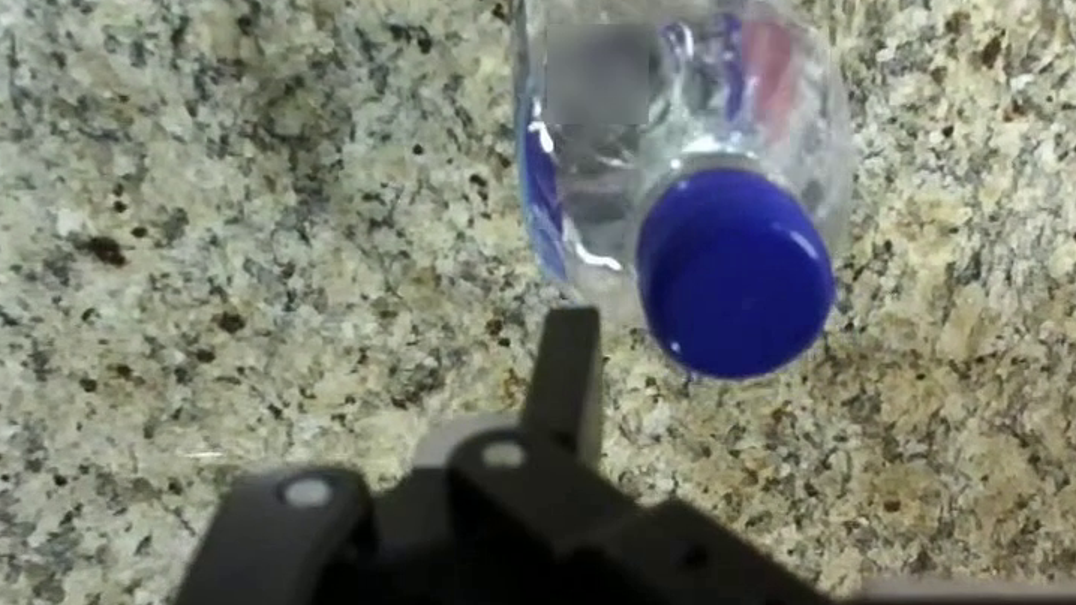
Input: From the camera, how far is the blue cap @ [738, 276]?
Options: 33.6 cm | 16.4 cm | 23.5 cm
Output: 16.4 cm
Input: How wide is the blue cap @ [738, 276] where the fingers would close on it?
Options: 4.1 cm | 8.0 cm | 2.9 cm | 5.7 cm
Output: 2.9 cm
